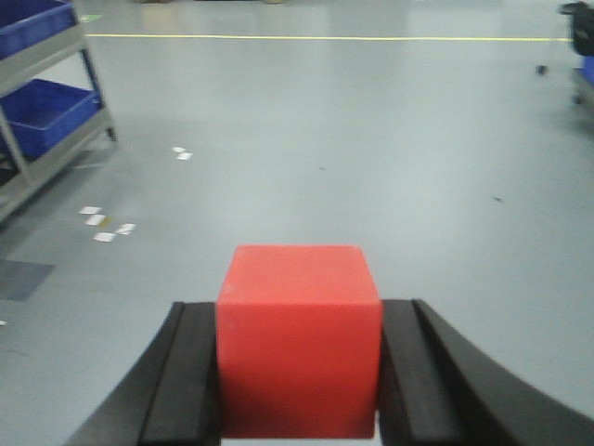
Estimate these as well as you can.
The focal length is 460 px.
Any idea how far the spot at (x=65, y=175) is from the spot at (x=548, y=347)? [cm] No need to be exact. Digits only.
200
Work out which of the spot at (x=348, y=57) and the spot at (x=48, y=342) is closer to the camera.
spot at (x=48, y=342)
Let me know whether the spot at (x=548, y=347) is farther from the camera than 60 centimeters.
yes
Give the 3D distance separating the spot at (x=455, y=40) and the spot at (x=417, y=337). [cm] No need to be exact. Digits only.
382
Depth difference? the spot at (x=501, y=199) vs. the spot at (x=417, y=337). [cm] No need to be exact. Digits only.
168
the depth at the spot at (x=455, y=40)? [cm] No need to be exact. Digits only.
349
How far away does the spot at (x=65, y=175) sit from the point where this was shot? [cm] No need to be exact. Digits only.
212
